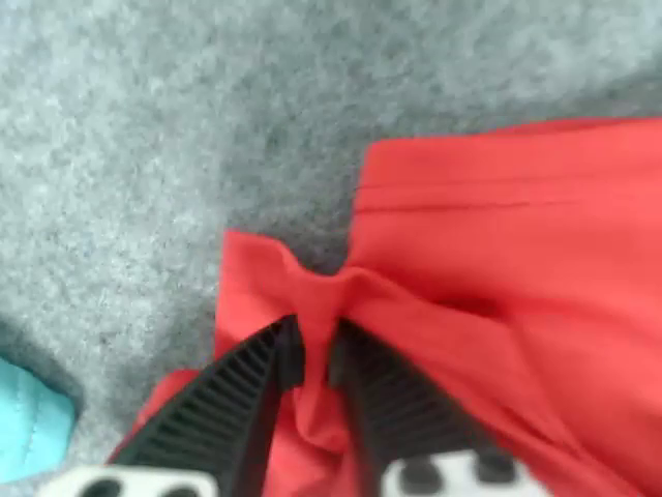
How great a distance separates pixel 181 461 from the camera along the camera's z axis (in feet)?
0.262

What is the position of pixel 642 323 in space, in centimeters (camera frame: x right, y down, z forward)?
(8.0, 1.9, 11.9)

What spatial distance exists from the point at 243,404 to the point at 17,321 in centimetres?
9.9

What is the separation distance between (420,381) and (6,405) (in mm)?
118

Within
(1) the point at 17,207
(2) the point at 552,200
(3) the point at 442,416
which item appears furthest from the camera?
(1) the point at 17,207

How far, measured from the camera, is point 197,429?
0.287 feet

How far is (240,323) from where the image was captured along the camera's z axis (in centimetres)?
13.8

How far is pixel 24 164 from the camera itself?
5.40 inches

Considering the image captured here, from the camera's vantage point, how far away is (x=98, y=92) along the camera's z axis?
13.2 cm

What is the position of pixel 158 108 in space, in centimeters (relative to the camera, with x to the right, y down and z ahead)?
(-4.8, -4.0, 13.2)

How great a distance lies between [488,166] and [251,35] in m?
0.072

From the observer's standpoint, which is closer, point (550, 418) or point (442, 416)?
point (442, 416)

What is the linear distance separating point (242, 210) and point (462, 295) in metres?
0.068

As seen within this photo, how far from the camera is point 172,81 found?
130 millimetres

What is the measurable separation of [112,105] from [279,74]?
0.158 ft

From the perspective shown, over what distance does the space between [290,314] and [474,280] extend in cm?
5.2

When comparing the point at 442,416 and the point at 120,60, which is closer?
the point at 442,416

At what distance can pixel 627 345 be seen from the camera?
0.394ft

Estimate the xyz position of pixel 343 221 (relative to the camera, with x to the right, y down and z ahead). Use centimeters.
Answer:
(0.4, -0.9, 13.9)

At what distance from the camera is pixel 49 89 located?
0.132 m

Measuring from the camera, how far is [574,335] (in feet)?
0.400

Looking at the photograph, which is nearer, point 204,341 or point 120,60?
point 120,60

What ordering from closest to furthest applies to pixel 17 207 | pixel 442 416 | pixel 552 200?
1. pixel 442 416
2. pixel 552 200
3. pixel 17 207
